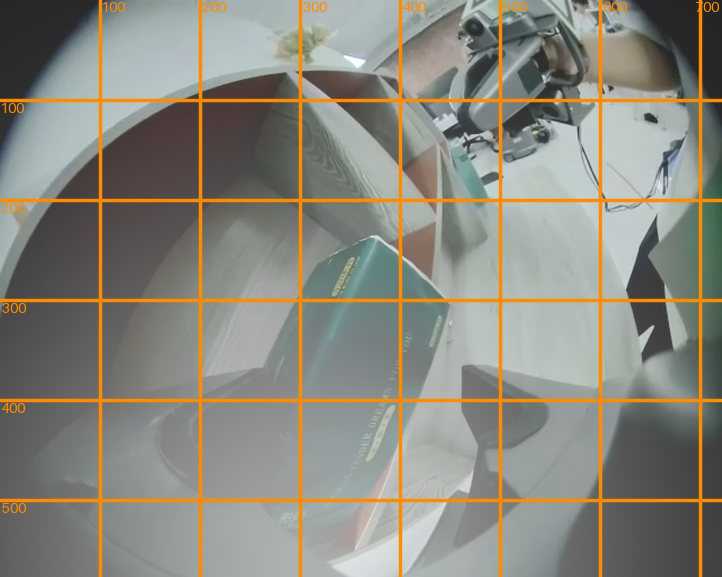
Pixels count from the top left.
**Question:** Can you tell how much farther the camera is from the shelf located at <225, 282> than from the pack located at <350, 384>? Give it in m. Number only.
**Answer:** 0.073

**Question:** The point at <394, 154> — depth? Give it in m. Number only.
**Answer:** 0.377

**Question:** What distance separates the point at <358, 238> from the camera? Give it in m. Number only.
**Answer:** 0.245

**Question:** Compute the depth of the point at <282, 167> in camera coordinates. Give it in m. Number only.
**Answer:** 0.168

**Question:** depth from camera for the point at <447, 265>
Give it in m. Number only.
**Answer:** 0.540

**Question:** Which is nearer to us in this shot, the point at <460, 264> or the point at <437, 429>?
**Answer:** point at <437, 429>

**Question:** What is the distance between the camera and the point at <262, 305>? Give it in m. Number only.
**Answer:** 0.170

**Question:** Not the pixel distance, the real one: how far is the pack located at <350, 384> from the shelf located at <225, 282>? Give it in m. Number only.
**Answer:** 0.164

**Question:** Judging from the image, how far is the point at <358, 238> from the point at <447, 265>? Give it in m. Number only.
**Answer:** 0.413

